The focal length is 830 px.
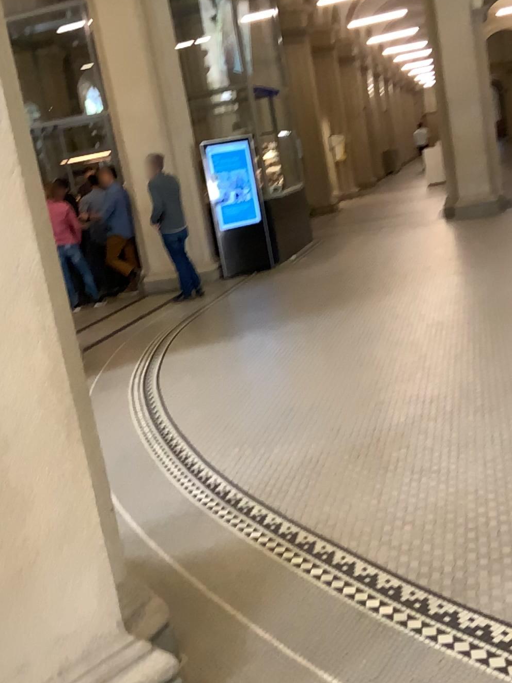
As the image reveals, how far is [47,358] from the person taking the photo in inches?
82.9

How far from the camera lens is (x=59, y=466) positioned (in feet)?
6.98

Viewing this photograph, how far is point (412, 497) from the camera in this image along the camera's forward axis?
134 inches

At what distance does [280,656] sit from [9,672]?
83 centimetres

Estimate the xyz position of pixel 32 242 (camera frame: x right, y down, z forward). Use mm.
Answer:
(-554, -246, 2054)

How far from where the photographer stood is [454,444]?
3.90m

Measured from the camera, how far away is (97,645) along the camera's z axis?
7.33ft

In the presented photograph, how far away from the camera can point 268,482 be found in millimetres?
3852

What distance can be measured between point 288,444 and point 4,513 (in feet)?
7.94

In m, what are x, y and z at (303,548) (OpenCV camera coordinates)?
(0.18, 0.78, 3.15)

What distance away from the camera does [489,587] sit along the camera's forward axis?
8.72 ft

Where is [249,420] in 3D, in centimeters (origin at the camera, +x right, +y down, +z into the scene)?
(-4, 45, 477)

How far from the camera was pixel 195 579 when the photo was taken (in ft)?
10.1

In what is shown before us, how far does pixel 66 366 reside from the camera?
2.17m
